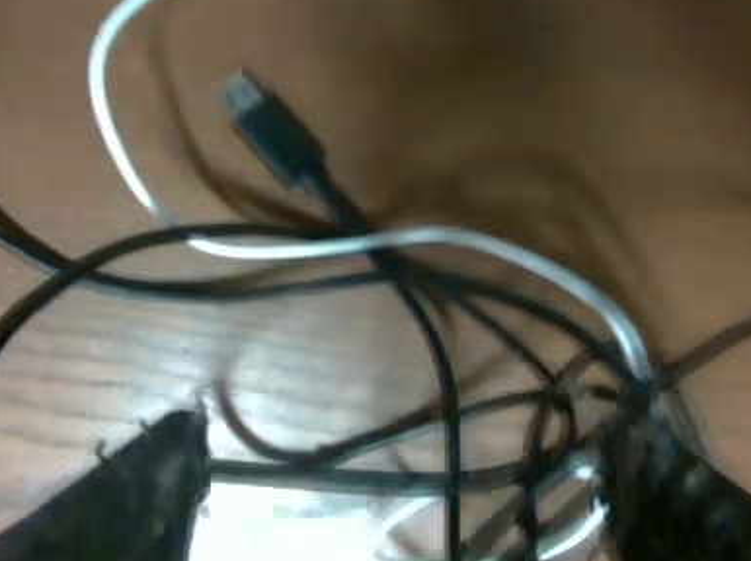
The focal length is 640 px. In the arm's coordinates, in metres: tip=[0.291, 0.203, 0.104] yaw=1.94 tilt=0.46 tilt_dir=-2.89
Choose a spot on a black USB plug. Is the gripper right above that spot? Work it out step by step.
Black USB plug: at (274, 131)
Spot straight below the gripper: (374, 357)
Error right in the image ≈ -0.033 m
Error up in the image ≈ 0.073 m
Image right, in the arm's axes = (cos(yaw), sin(yaw)) = (cos(1.94), sin(1.94)) = (-0.361, 0.933)
Image up, in the arm's axes = (-sin(yaw), cos(yaw)) = (-0.933, -0.361)
Move = error right × image right + error up × image up = -0.033 × (-0.361, 0.933) + 0.073 × (-0.933, -0.361) = (-0.056, -0.057) m
Target = tip + move = (0.291, 0.203) + (-0.056, -0.057) = (0.235, 0.146) m
Length of the move = √((-0.056)² + (-0.057)²) = 0.080 m
Lined up (within 0.02 m)? 0.080 ≥ 0.02, so no
